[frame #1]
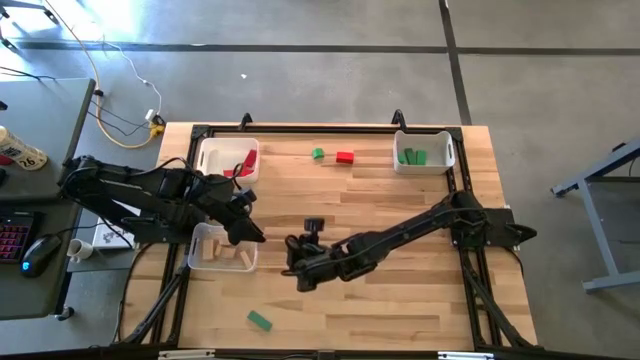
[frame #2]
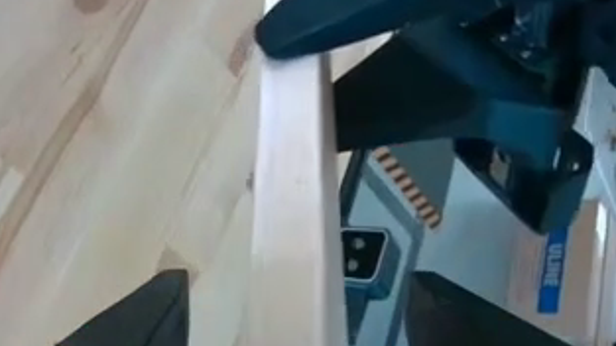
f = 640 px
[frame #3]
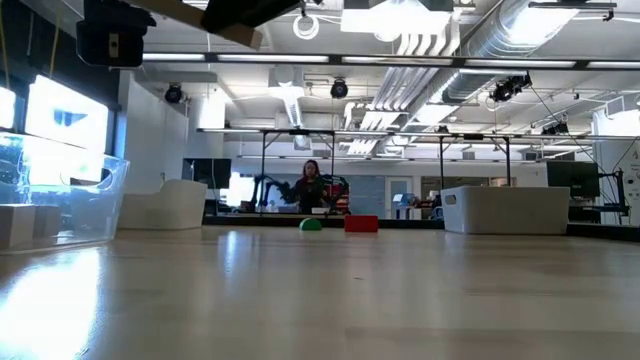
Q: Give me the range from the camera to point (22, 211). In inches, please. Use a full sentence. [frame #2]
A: Point (22, 211) sits 11.7 inches from the camera.
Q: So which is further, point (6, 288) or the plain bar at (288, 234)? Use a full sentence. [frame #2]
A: Checking point (6, 288) against the plain bar at (288, 234), the farther from the camera turns out to be point (6, 288).
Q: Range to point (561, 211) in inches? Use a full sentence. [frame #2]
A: By my estimate, point (561, 211) is 8.8 inches from the camera.
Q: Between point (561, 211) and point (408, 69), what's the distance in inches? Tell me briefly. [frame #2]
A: Straight-line distance, point (561, 211) to point (408, 69): 3.0 inches.
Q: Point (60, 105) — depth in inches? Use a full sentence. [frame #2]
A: Point (60, 105) is at a depth of 12.6 inches.
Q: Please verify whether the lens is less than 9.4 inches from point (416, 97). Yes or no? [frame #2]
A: Yes.
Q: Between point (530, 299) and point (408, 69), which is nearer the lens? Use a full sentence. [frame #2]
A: When point (408, 69) and point (530, 299) are compared by distance to the camera, the closer is point (408, 69).
